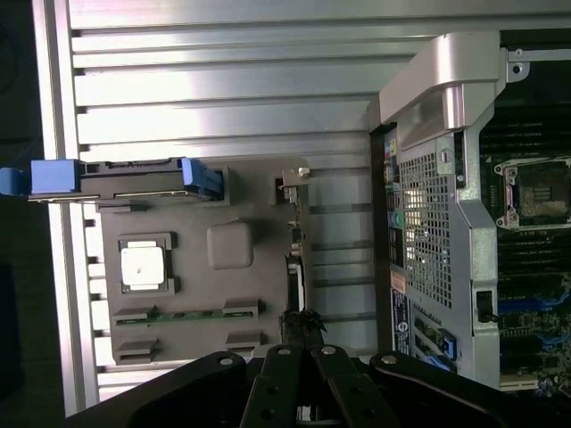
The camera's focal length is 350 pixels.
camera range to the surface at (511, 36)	209 mm.
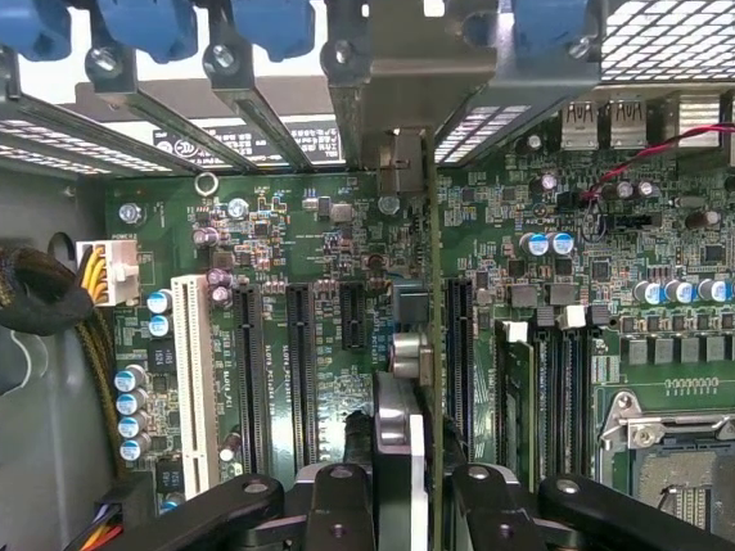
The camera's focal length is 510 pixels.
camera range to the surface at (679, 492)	203 mm.
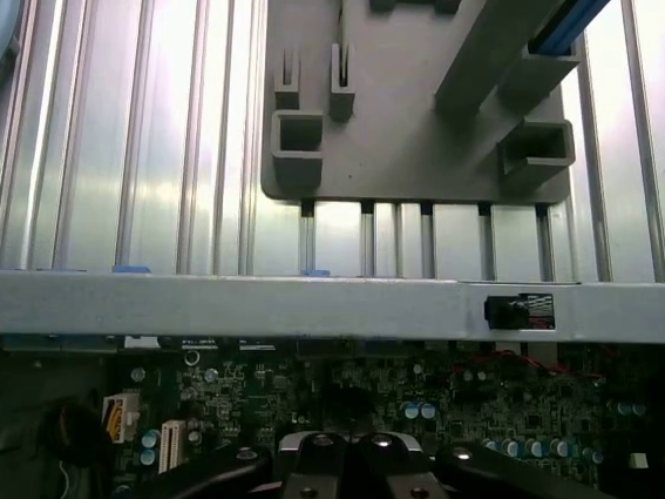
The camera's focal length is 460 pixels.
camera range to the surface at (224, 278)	122 mm.
